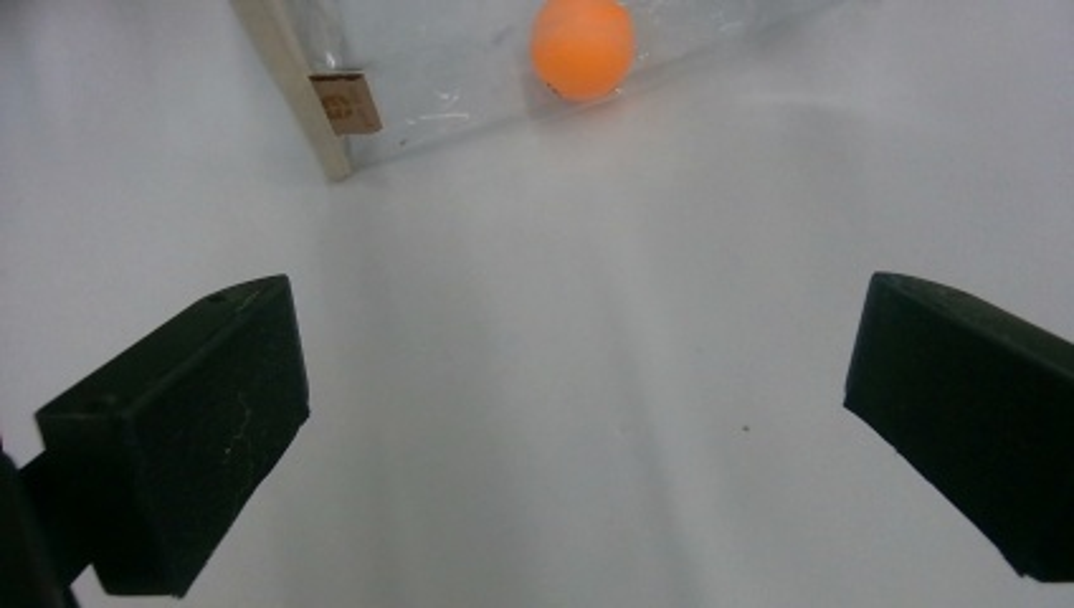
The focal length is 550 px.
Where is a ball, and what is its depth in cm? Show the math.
Location: (581, 46)
Edge pixels: (530, 50), (634, 50)
Apparent size = 634 - 530 = 104 px
Real size: about 3.9 cm
Distance from the camera = focal length * real size / apparent size = 550 * 3.9 / 104 = 20.6 cm
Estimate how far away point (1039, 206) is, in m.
0.216
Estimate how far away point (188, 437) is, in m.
0.062
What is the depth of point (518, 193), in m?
0.230
